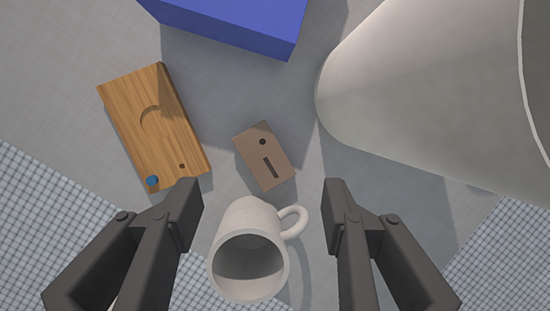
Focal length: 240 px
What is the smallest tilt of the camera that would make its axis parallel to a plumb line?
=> around 9 deg
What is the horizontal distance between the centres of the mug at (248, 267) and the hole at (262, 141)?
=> around 10.5 centimeters
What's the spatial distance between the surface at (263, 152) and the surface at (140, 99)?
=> around 14.2 centimeters
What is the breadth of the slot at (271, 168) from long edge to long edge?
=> around 0.5 centimeters
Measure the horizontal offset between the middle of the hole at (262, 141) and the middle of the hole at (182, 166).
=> around 9.4 centimeters
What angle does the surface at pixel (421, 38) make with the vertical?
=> around 0 deg
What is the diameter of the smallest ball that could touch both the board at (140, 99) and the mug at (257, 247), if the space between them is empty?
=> around 4.8 centimeters
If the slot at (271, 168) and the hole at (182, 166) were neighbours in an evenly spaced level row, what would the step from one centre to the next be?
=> around 9.9 centimeters
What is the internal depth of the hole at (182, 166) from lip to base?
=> around 0.4 centimeters
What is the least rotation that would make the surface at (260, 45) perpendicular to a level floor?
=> around 0 deg
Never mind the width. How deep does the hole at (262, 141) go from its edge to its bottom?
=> around 0.9 centimeters
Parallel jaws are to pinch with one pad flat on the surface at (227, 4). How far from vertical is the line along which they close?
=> around 0 deg
